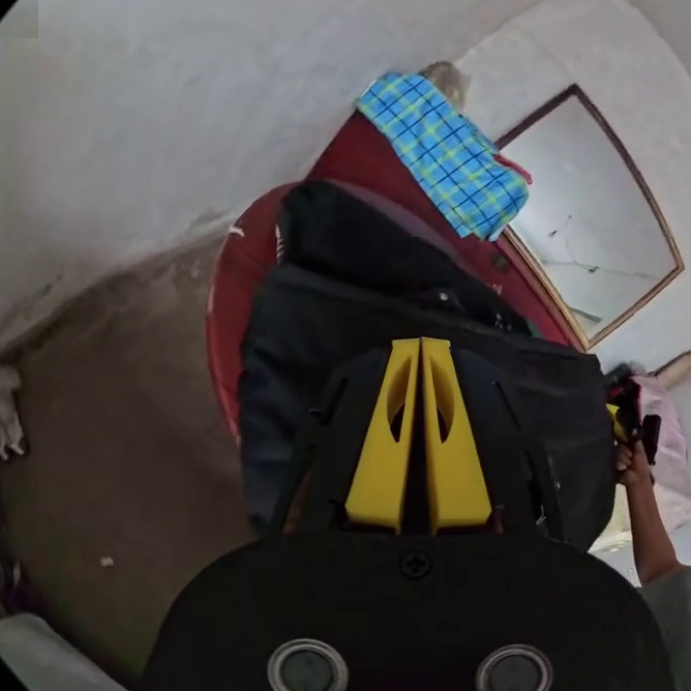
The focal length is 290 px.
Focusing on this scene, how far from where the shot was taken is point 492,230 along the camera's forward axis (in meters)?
1.359

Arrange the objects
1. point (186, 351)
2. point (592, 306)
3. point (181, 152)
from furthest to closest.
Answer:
point (592, 306) → point (186, 351) → point (181, 152)

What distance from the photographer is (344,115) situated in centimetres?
131.8

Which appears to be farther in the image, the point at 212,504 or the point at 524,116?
the point at 524,116

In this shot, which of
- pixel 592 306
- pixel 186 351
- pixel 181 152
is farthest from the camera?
pixel 592 306

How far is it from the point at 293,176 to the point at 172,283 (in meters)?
0.932

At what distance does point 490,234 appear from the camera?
4.450 ft

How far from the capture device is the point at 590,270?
1.645 metres

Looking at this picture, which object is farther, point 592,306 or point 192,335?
point 592,306

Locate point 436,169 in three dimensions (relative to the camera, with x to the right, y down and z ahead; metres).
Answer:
(0.442, -0.944, 1.330)

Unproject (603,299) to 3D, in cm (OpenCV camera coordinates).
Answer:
(203.4, -38.3, 169.7)

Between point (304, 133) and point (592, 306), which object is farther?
point (592, 306)

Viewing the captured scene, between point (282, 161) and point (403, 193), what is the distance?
688mm

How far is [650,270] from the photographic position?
1.389 metres

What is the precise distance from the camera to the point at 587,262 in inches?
64.04

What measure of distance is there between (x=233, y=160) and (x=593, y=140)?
7.189 ft

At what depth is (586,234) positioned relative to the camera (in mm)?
1531

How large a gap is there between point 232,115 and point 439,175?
3.452 feet

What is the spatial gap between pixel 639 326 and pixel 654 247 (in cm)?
72.3

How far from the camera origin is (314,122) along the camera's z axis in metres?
1.220

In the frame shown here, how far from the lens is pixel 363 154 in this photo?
1.466 metres

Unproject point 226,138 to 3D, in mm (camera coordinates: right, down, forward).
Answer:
(-491, -767, 912)

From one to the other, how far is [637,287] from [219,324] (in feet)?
8.992
